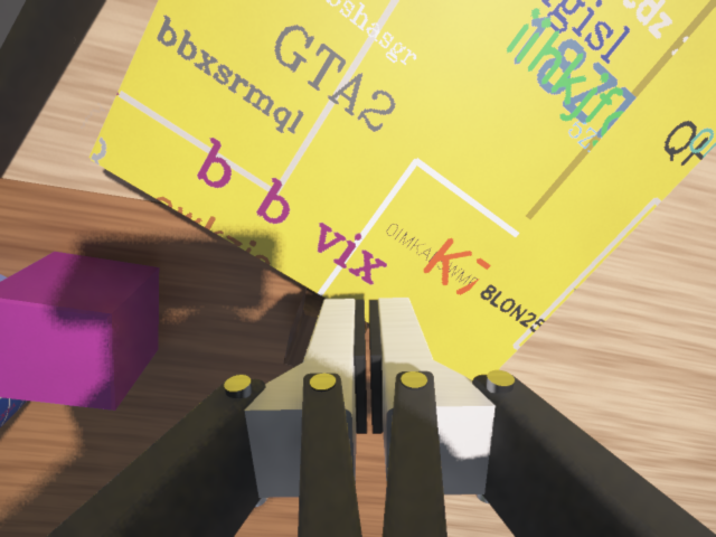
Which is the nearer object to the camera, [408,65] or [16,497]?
[408,65]

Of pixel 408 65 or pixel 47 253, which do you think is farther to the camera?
pixel 47 253

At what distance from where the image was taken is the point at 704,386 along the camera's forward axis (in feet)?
0.623

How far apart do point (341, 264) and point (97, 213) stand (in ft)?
0.290

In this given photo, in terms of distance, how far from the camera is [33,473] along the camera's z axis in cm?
19.2

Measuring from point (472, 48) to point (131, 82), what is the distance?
0.309ft

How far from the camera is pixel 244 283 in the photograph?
15.9cm

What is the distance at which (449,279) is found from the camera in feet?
0.462

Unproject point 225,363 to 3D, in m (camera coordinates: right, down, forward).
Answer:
(-0.055, 0.039, 0.172)

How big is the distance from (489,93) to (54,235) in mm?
154

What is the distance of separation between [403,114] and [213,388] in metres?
0.135

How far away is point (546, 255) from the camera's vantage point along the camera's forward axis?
139mm

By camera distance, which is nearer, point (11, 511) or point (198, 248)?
point (198, 248)

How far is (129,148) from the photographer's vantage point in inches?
4.73

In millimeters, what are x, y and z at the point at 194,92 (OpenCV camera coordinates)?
(-46, -49, 115)

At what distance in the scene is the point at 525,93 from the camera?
0.119 metres

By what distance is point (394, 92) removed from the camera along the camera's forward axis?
117mm

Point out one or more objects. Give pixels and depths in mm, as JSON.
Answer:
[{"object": "cube", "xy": [77, 330], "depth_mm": 122}]
